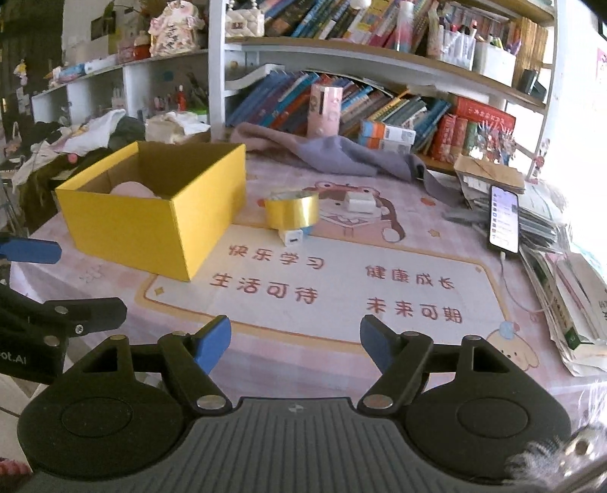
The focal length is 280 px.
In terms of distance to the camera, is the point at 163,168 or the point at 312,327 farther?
the point at 163,168

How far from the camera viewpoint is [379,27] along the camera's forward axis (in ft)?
1.789

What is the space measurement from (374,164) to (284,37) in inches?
16.32

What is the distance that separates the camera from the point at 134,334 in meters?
0.277

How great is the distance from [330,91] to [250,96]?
0.854 feet

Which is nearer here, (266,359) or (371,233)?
(266,359)

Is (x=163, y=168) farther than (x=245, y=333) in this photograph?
Yes

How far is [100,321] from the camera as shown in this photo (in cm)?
11.8

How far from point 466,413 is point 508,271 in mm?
493

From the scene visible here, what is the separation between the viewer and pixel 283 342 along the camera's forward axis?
28.7 centimetres

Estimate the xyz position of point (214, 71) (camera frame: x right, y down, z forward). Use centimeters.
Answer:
(-21.6, -49.3, 63.4)

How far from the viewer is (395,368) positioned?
0.227ft

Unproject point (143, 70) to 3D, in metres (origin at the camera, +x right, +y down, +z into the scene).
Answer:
(-0.568, -0.691, 0.798)

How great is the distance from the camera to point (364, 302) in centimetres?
33.8

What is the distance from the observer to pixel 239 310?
0.316m

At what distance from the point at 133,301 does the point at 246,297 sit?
0.145 meters

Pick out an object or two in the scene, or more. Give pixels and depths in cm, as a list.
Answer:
- phone [503, 218]: 44.9 cm
- gold tape roll [291, 211]: 39.4 cm
- yellow cardboard box [151, 224]: 29.4 cm
- grey-purple cloth [341, 155]: 63.0 cm
- white block [359, 200]: 49.7 cm
- small white charger cube [291, 236]: 41.0 cm

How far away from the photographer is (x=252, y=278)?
0.360 metres
